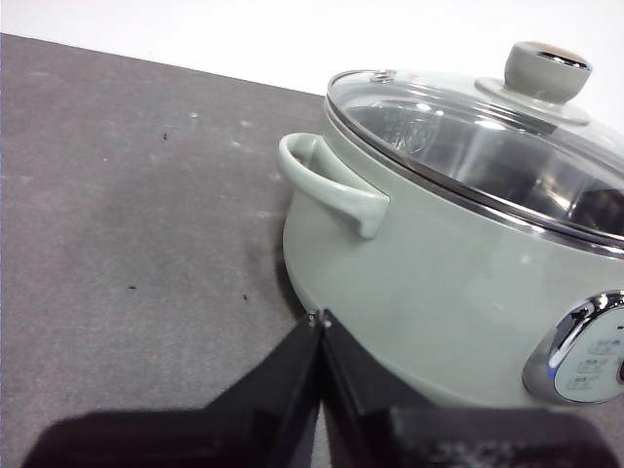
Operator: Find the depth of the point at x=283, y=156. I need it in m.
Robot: 0.224 m
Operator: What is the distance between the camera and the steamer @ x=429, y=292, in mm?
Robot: 216 mm
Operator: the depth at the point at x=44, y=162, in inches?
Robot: 15.4 in
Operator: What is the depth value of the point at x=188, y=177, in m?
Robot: 0.428 m
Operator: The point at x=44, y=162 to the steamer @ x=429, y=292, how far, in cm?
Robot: 35.5 cm
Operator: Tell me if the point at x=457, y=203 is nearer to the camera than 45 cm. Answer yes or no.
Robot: yes
